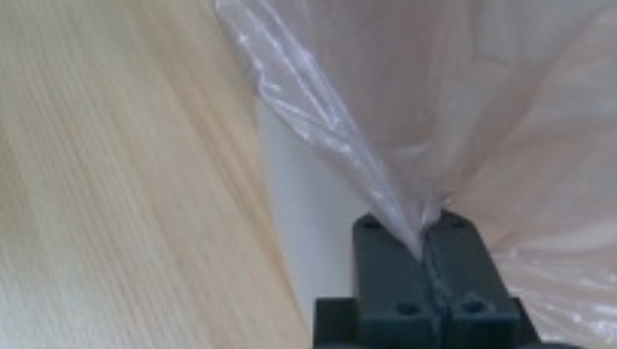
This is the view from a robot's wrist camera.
By what amount is the spot at (162, 283) deeper than the spot at (402, 138)?
Answer: 0.097 m.
By what amount is the spot at (199, 37) deeper than the spot at (402, 180)?
Answer: 0.168 m.
By what amount is the spot at (25, 171) deeper than the spot at (420, 259)?
Answer: 0.141 m.
How far back from the lens is the spot at (445, 347)?
Answer: 0.078 m.
